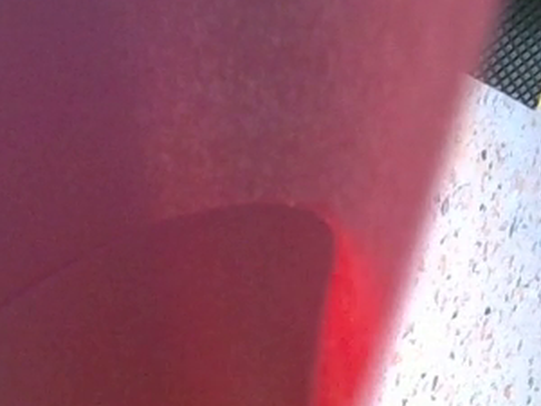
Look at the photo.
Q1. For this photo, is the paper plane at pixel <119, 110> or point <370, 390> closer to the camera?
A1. the paper plane at pixel <119, 110>

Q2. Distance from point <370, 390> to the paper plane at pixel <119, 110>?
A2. 8.0 centimeters

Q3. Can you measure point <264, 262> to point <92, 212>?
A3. 2.9 centimeters

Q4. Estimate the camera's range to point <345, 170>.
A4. 10.7 centimeters

